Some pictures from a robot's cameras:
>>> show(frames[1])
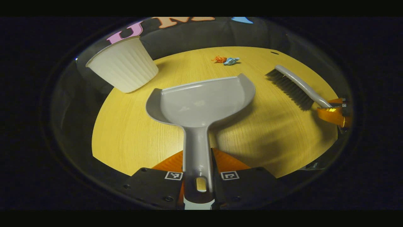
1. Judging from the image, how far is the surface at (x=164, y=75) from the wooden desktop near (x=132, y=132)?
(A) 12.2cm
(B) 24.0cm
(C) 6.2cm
(B) 24.0cm
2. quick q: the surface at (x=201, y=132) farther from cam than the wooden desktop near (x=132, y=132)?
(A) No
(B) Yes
(A) No
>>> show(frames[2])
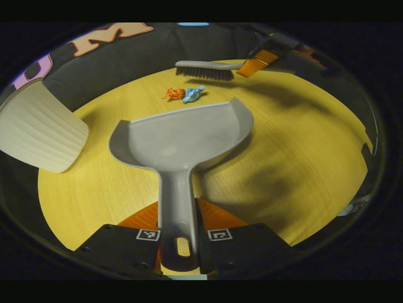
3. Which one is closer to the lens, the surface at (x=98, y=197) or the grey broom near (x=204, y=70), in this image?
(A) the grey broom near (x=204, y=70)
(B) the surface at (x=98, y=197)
(B) the surface at (x=98, y=197)
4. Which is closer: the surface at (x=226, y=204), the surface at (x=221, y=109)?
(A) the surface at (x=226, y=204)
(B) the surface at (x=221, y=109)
(A) the surface at (x=226, y=204)
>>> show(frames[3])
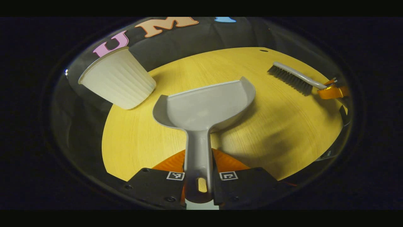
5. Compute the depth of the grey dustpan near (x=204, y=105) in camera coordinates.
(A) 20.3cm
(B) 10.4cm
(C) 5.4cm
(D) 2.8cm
(A) 20.3cm
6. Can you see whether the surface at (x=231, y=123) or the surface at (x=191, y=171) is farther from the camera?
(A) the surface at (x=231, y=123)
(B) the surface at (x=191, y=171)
(A) the surface at (x=231, y=123)
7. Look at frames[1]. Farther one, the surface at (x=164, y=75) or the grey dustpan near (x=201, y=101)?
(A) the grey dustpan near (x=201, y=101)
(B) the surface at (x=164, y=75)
(B) the surface at (x=164, y=75)
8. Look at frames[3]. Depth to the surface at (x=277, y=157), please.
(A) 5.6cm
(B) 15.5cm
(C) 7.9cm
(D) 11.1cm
(D) 11.1cm
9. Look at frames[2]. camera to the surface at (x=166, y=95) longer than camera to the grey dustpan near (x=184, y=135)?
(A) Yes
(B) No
(A) Yes
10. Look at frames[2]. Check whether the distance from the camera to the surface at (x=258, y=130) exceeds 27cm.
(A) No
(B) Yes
(A) No
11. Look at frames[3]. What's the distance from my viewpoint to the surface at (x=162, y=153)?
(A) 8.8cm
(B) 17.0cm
(B) 17.0cm
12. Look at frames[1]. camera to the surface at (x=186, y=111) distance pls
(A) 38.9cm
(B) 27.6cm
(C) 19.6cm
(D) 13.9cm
(C) 19.6cm
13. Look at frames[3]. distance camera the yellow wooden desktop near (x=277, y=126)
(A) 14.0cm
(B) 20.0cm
(A) 14.0cm
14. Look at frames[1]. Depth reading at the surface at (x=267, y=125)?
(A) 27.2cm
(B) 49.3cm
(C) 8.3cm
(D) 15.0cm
(D) 15.0cm
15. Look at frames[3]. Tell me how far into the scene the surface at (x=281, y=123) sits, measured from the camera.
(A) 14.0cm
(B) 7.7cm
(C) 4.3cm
(A) 14.0cm
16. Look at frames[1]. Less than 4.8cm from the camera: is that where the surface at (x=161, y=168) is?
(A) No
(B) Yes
(A) No
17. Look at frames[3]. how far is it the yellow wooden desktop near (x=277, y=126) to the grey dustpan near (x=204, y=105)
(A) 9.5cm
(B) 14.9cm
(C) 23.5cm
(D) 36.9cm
(B) 14.9cm
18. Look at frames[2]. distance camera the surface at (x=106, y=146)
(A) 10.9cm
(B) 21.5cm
(B) 21.5cm
